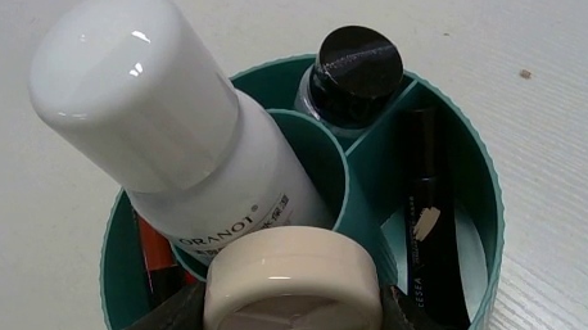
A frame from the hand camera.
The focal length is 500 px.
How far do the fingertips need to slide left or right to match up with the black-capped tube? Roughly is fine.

right 19 mm

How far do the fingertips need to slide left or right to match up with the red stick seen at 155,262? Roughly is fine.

left 56 mm

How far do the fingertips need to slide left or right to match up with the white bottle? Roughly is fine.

left 23 mm

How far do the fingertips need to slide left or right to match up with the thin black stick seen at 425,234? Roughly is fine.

right 47 mm

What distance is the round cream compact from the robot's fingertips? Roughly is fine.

approximately 15 mm

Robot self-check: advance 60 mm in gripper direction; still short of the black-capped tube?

yes

